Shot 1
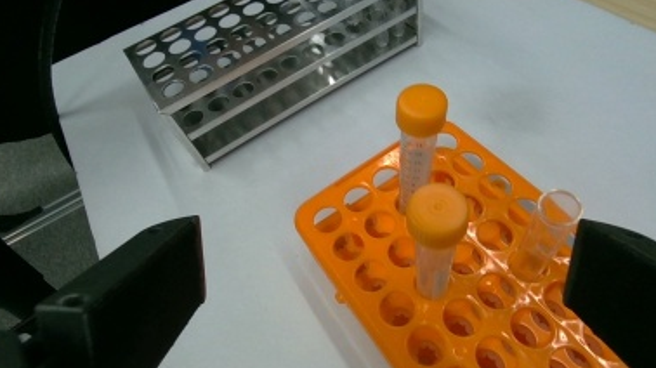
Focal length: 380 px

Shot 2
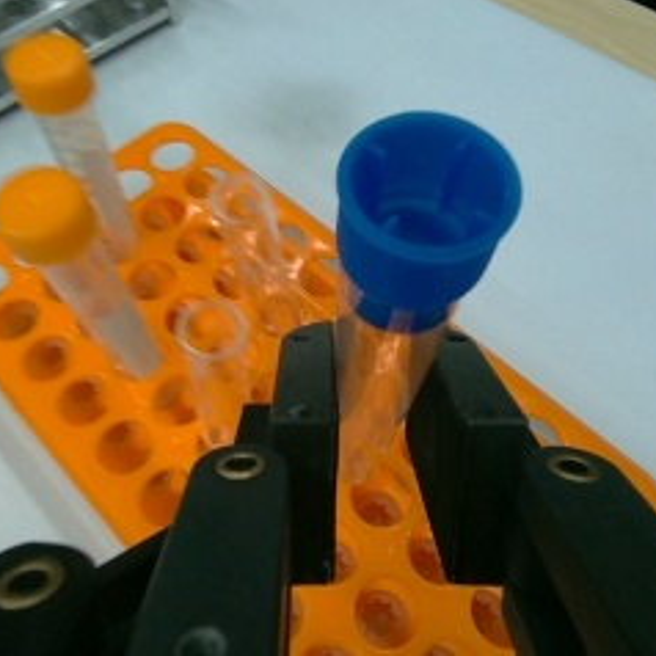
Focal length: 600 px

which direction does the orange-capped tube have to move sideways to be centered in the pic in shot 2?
Right

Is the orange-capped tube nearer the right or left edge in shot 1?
Right

